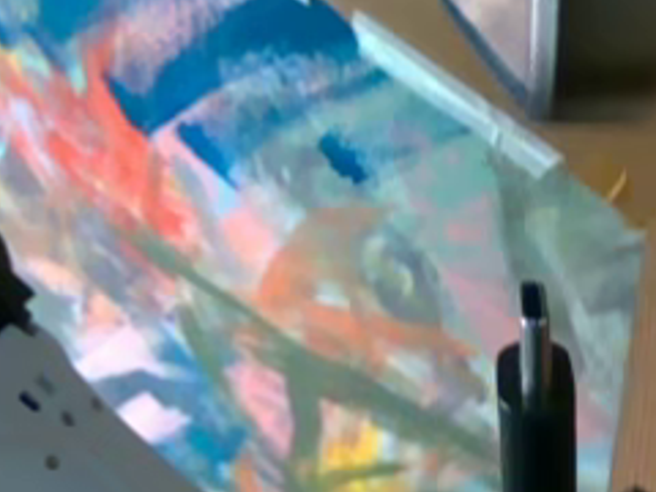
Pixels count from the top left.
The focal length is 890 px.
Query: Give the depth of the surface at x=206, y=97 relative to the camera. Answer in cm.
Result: 95.1 centimeters
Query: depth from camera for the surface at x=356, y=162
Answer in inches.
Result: 36.6 inches
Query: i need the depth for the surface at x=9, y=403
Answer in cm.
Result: 33.7 centimeters
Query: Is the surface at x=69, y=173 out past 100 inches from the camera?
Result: no
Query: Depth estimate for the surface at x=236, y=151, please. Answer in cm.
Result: 98.1 centimeters
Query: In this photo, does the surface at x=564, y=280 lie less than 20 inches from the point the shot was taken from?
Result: no
